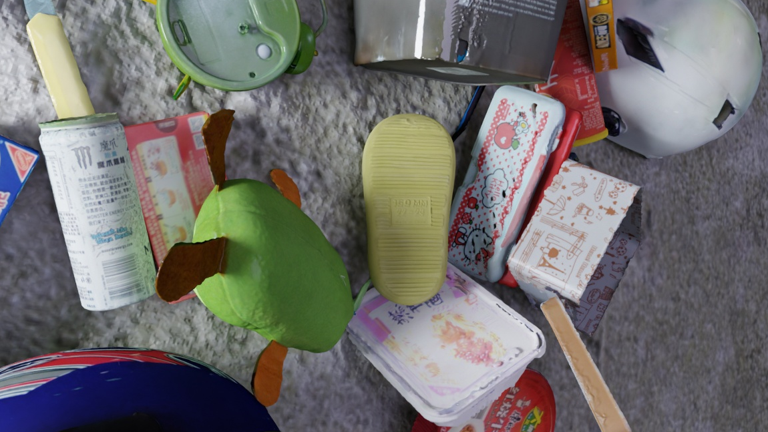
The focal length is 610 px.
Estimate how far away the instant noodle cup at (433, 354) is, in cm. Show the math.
Edges: (371, 289), (488, 405)
True size: about 15.9 cm
Size in the image = sqrt((488 - 371)^2 + (405 - 289)^2) = 165 px
Depth = focal length * true size / size in the image = 610 * 15.9 / 165 = 58.8 cm
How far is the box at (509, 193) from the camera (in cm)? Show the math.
Edges: (539, 93), (465, 272)
True size: about 20.9 cm
Size in the image = sqrt((539 - 465)^2 + (272 - 93)^2) = 194 px
Depth = focal length * true size / size in the image = 610 * 20.9 / 194 = 65.7 cm
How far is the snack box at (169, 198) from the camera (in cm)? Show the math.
Edges: (132, 125), (160, 266)
True size: about 12.4 cm
Size in the image = sqrt((160 - 132)^2 + (266 - 125)^2) = 144 px
Depth = focal length * true size / size in the image = 610 * 12.4 / 144 = 52.5 cm
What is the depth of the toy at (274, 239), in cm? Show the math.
Edges: (202, 128), (362, 297)
True size: about 19.1 cm
Size in the image = sqrt((362 - 202)^2 + (297 - 128)^2) = 233 px
Depth = focal length * true size / size in the image = 610 * 19.1 / 233 = 50.0 cm
